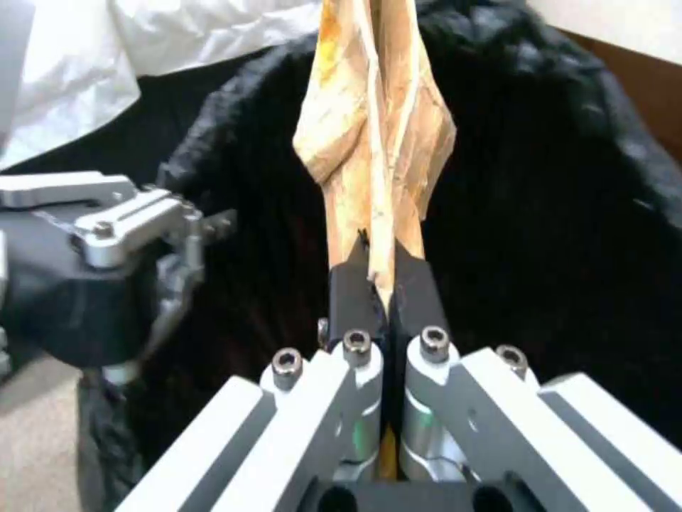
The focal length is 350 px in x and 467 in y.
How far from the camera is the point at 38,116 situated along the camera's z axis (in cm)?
39.3

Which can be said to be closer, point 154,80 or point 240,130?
point 240,130

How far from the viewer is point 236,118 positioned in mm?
182

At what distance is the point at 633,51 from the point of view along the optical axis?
0.559 meters

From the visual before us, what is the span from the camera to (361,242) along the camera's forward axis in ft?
0.420

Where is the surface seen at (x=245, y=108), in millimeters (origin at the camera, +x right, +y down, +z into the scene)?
(-52, -59, 185)

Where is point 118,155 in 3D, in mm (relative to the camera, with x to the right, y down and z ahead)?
(-328, -110, 504)

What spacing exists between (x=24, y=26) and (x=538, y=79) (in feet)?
1.512

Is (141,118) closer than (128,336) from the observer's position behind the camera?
No

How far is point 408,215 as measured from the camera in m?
0.135

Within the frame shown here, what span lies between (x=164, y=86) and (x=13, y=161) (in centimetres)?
19.0

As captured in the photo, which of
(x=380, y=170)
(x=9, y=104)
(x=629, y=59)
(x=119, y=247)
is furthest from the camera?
(x=629, y=59)

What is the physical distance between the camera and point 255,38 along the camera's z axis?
500 millimetres

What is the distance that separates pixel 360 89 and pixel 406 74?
0.063 feet

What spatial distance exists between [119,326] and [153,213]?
0.103 feet

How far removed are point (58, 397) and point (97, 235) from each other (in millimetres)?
618

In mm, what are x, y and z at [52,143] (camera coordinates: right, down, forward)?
(-356, -103, 421)

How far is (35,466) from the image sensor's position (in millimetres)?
490

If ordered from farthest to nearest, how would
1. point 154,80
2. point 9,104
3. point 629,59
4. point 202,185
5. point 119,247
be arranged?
point 629,59 → point 154,80 → point 9,104 → point 202,185 → point 119,247

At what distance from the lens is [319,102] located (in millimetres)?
141

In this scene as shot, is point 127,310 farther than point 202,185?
No

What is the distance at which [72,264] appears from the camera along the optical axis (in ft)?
0.335

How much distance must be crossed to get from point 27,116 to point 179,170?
0.373m
